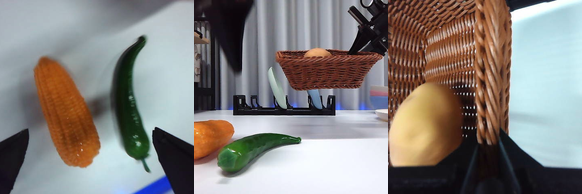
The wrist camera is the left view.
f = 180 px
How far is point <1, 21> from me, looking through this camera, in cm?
25.0
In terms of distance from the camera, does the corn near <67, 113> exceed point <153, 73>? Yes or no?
no
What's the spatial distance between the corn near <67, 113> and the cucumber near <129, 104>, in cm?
7.9
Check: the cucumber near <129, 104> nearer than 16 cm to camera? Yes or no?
no
